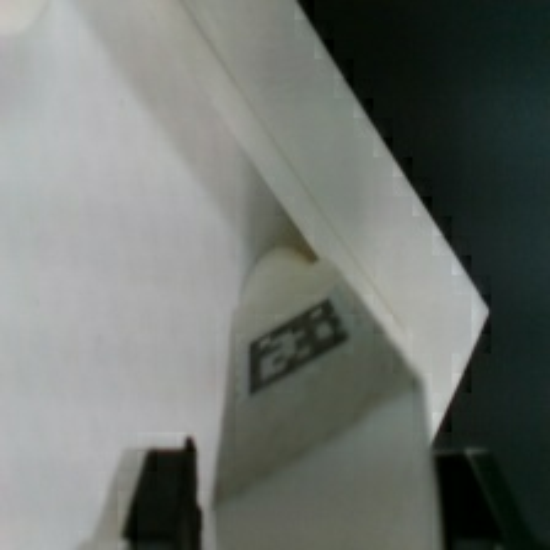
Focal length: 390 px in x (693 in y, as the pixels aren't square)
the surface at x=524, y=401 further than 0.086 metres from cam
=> yes
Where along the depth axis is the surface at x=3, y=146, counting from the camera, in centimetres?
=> 12.8 centimetres
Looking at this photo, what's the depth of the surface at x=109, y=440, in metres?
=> 0.143 metres
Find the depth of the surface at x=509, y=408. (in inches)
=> 6.4 inches
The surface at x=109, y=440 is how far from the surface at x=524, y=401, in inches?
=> 6.5 inches
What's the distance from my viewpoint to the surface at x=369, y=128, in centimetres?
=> 11.5 centimetres
